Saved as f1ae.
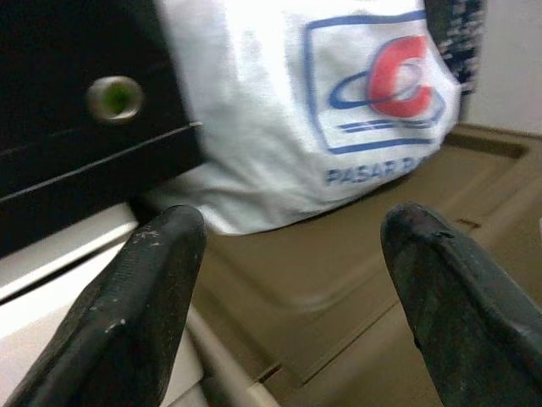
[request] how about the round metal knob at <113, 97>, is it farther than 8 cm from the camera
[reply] yes
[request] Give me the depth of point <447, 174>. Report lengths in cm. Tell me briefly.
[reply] It's roughly 34.3 cm from the lens.
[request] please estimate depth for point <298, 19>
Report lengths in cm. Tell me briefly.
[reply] Its depth is about 25.1 cm.
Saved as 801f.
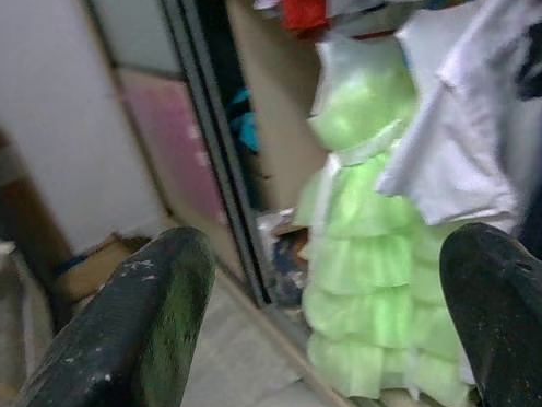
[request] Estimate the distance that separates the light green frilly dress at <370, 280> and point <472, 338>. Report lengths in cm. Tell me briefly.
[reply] Around 66.6 cm.
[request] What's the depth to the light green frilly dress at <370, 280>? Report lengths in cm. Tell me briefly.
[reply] About 73.0 cm.
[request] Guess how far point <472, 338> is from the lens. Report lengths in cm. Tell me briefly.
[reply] It's 8.5 cm away.
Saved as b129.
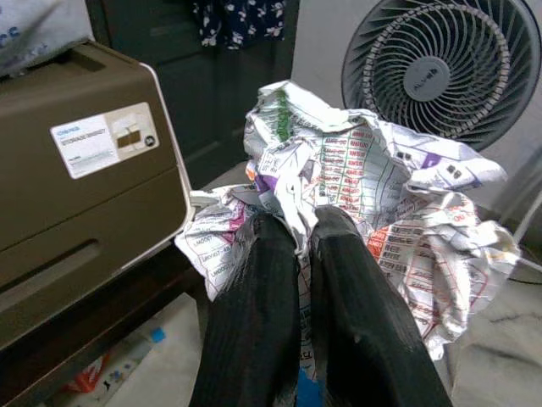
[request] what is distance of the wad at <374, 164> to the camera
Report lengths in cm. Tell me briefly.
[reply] 10.8 cm from the camera.
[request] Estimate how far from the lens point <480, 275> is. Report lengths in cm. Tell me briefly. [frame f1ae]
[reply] 6.2 cm from the camera.
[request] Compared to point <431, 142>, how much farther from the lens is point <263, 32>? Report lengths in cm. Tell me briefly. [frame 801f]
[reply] Approximately 38.6 cm.
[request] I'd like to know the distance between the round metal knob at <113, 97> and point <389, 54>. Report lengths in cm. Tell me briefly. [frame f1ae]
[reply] 19.8 cm
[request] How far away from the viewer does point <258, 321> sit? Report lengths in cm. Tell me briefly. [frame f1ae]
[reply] 20.5 cm from the camera.
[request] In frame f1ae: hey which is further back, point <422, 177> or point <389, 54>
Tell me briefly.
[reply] My answer is point <422, 177>.
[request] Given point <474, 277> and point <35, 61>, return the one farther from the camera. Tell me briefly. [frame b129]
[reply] Point <35, 61> is further away.
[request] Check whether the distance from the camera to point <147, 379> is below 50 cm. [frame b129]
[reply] no
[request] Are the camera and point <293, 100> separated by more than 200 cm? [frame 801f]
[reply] no
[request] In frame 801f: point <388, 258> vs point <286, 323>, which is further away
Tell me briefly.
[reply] Point <286, 323>, it's more distant.
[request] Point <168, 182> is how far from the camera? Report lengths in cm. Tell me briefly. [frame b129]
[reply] 40.4 cm or so.
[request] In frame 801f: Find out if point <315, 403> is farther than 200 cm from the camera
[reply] no
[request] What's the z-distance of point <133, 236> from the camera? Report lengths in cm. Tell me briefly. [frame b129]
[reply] Looks like 38.4 cm.
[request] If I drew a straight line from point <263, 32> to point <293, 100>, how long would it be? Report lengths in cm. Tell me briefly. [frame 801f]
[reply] It's about 14.8 cm.
